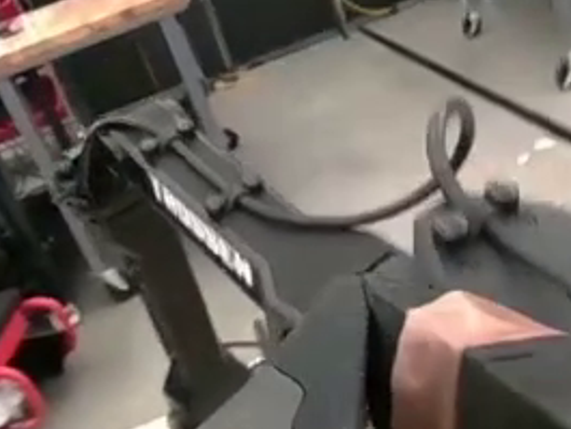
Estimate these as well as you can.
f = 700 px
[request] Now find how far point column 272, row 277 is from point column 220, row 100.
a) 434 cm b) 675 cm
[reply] a) 434 cm
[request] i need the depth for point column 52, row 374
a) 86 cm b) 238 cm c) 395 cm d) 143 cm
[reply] b) 238 cm
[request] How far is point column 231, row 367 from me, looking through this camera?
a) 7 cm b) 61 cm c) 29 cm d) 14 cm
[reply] b) 61 cm
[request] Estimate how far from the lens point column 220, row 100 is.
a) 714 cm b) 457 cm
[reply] b) 457 cm
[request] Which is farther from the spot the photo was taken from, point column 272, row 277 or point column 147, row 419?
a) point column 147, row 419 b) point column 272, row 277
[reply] a) point column 147, row 419
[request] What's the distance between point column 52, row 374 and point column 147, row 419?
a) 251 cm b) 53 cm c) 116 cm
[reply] b) 53 cm
